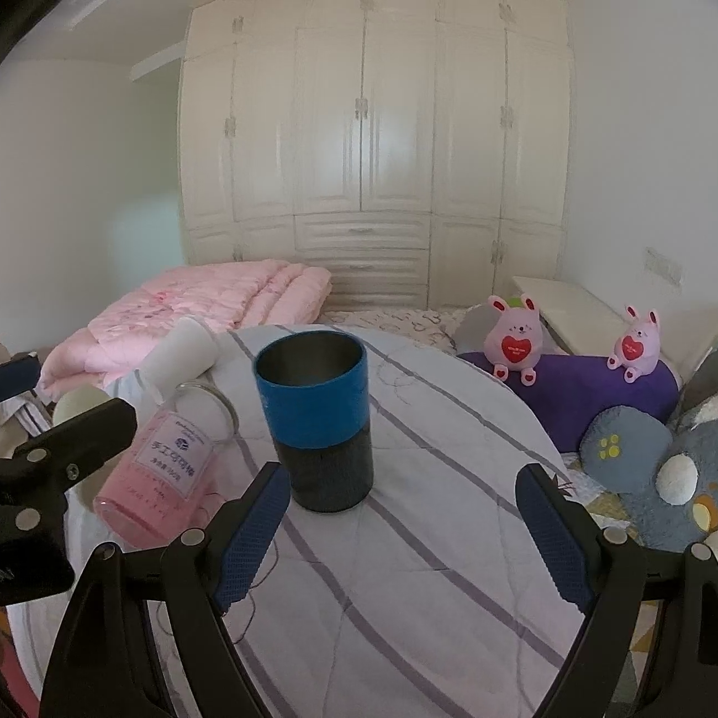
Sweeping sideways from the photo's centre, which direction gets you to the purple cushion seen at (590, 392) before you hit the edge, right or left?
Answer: right
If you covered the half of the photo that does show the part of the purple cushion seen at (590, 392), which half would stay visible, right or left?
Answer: left
